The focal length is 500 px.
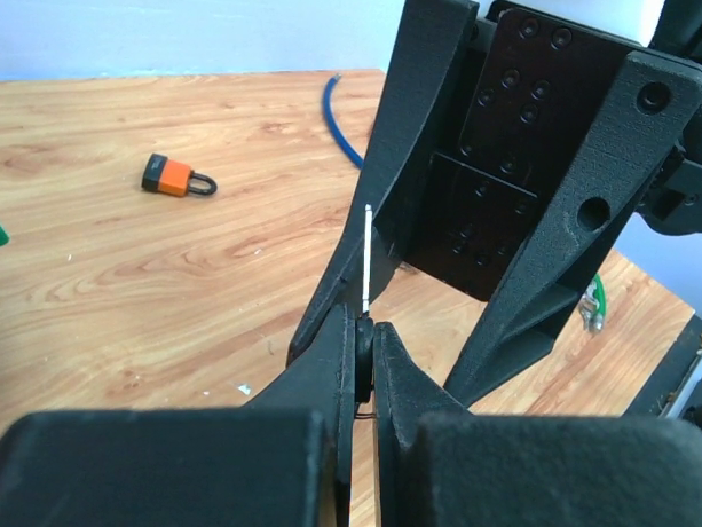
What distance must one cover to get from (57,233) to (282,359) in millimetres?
230

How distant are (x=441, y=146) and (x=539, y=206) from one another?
1.56 inches

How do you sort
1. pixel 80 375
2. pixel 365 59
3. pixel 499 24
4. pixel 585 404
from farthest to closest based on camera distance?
pixel 365 59 > pixel 585 404 > pixel 80 375 > pixel 499 24

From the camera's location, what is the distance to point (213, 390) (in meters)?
0.381

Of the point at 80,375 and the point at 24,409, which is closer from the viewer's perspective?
the point at 24,409

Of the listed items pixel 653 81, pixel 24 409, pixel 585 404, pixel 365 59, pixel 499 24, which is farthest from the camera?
pixel 365 59

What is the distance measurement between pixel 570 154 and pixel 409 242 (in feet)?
0.217

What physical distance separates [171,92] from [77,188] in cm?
24.2

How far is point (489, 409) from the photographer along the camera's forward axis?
1.469 ft

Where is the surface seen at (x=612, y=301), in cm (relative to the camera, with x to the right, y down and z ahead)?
(34.9, 5.1, 64.3)

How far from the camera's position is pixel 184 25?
26.71 inches

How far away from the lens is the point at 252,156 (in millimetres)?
624

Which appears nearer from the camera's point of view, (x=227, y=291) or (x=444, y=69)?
(x=444, y=69)

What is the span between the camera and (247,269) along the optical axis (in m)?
0.484

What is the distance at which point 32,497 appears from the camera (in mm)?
32

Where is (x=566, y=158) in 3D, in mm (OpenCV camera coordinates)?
(69, -33, 154)

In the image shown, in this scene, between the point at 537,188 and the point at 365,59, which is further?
the point at 365,59

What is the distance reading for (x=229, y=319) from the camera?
0.434 m

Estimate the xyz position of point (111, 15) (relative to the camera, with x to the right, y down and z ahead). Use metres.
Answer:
(-0.291, -0.302, 0.612)

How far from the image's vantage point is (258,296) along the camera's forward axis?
1.521 ft

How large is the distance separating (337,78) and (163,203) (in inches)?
18.57

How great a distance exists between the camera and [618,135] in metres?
0.130

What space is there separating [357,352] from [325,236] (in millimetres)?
439
